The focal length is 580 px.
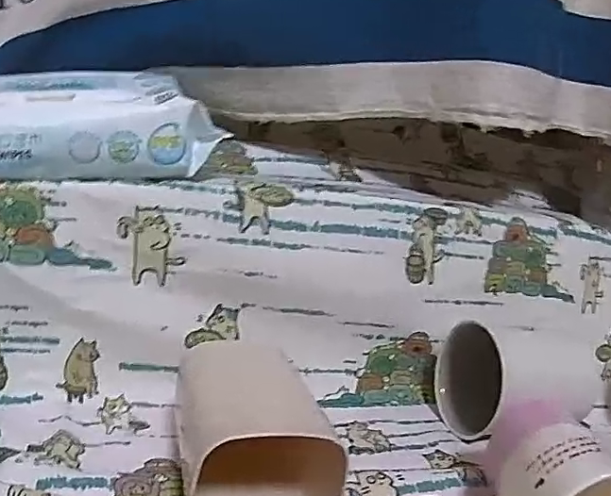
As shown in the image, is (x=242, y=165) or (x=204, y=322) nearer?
(x=204, y=322)

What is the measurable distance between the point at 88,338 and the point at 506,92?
0.339 m

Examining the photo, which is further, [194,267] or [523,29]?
[523,29]

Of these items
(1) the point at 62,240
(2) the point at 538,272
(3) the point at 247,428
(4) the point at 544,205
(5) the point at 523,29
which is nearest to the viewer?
(3) the point at 247,428

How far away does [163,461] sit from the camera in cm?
30.5

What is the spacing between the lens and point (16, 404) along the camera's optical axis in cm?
33.2

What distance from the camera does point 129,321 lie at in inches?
14.02

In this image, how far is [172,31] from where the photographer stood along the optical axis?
40.5 centimetres

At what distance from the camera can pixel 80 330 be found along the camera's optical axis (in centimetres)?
34.8

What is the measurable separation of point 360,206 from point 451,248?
0.085m

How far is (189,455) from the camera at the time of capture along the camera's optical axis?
0.230m

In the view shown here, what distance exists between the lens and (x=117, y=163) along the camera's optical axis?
336 millimetres

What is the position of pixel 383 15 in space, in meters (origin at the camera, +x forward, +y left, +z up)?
(0.416, -0.067, 0.175)

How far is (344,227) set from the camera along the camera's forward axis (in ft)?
1.298

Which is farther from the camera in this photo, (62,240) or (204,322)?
(204,322)

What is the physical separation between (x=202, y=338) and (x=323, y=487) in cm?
15.0

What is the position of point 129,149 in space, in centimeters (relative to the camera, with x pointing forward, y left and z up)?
(33.4, 10.3, 6.1)

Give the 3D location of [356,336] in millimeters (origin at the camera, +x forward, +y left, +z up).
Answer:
(421, -38, -63)

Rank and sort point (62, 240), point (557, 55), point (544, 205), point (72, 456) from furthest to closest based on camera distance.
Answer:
point (544, 205), point (557, 55), point (62, 240), point (72, 456)

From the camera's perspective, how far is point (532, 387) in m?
0.368

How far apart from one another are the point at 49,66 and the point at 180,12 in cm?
10.8

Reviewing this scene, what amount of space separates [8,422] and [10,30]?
293 mm

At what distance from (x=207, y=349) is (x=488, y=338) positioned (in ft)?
0.657
